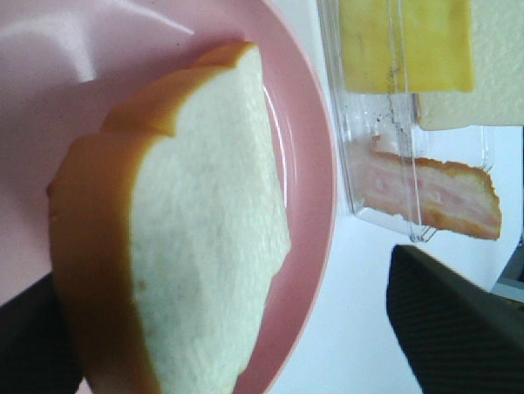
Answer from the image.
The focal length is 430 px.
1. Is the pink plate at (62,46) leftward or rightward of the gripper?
Hmm, left.
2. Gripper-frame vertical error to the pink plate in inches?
Offset is 2.3 in up.
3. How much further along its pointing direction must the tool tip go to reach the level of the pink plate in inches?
Something like 2.1 in.
